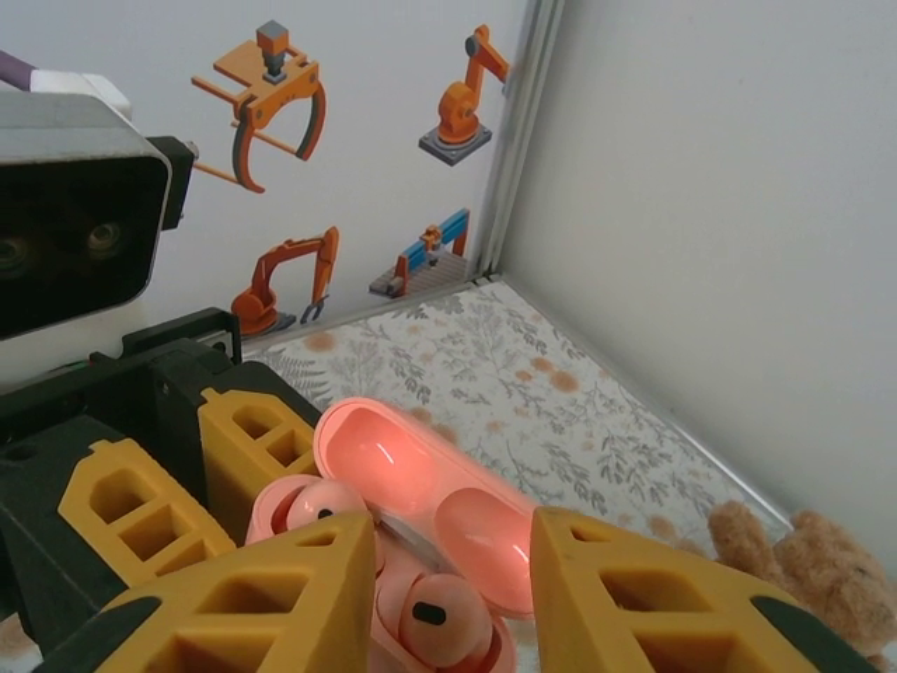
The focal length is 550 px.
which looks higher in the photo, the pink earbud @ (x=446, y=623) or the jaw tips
The jaw tips.
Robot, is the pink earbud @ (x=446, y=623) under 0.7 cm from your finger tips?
No.
